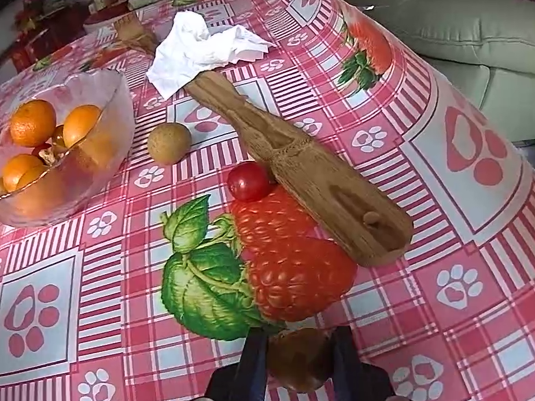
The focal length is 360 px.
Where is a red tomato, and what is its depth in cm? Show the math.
Position in the image: (250, 181)
Opposite edges: (237, 164), (261, 200)
Apparent size = √((261 - 237)² + (200 - 164)²) = 43 px
True size ≈ 2.0 cm
Depth = focal length × true size / apparent size = 360 × 2.0 / 43 = 16.7 cm
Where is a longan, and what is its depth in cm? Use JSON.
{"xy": [169, 142], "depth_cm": 18.6}
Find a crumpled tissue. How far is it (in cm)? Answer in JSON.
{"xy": [199, 48], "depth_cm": 22.9}
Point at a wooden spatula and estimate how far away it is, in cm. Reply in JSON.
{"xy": [306, 167], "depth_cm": 17.0}
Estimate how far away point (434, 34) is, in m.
0.482
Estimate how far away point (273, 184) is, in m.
0.177
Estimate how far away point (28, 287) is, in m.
0.162
